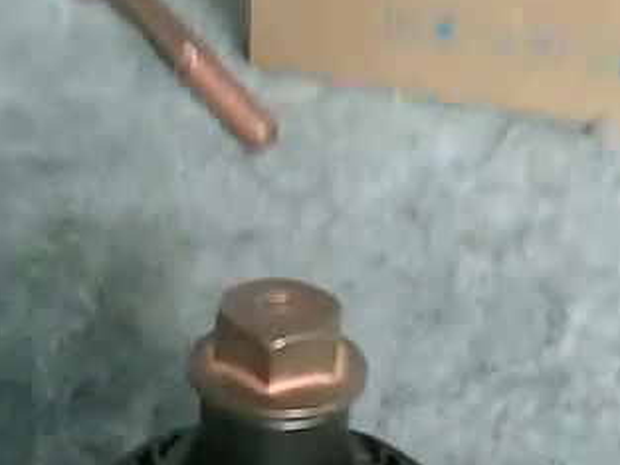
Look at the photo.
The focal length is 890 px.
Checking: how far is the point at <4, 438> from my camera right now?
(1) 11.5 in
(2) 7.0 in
2
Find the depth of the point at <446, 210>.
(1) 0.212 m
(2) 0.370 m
1
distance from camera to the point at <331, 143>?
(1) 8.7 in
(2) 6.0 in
1
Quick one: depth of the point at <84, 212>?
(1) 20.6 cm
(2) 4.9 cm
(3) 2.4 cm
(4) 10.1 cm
1
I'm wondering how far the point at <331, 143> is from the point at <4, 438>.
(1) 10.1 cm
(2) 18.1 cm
1
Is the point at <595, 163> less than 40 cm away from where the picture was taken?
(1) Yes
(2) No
1
